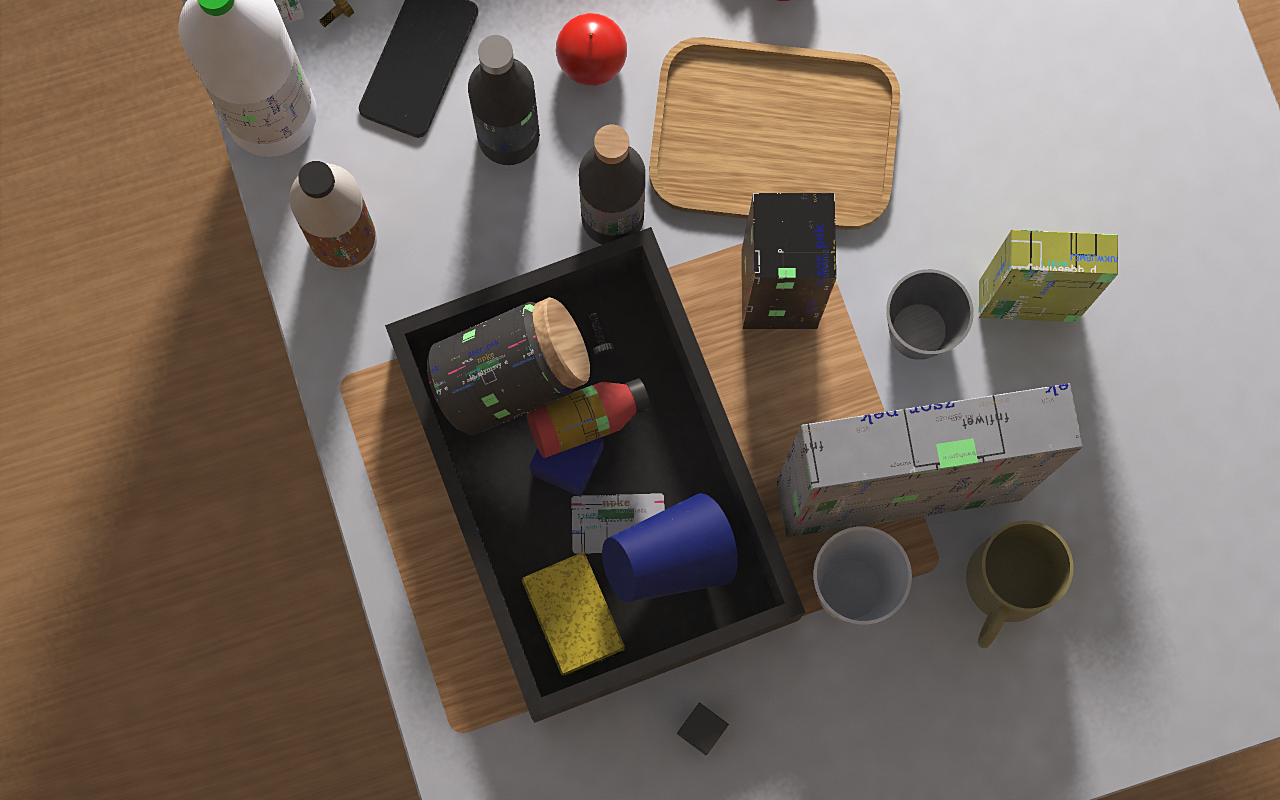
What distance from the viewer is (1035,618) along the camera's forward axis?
2058 mm

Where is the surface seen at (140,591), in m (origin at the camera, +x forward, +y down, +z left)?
(2.776, 0.238, 0.622)

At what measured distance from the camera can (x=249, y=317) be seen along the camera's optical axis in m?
2.845

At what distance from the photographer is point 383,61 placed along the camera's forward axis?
2149mm

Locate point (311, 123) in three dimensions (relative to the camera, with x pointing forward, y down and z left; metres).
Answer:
(2.130, -0.264, 0.314)

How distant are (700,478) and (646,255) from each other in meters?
0.214

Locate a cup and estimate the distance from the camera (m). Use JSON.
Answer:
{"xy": [862, 575], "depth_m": 2.059}

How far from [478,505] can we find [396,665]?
165mm

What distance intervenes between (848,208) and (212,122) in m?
1.090

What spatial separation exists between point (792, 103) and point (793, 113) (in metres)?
0.010

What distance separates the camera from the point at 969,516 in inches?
81.72

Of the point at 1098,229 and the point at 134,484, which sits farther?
the point at 134,484

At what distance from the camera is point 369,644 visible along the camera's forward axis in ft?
9.072

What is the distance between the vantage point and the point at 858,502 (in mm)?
1910

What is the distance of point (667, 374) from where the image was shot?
6.879ft

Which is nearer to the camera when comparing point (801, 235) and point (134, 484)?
point (801, 235)

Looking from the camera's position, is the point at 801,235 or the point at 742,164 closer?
the point at 801,235

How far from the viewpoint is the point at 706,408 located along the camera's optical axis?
2026 mm
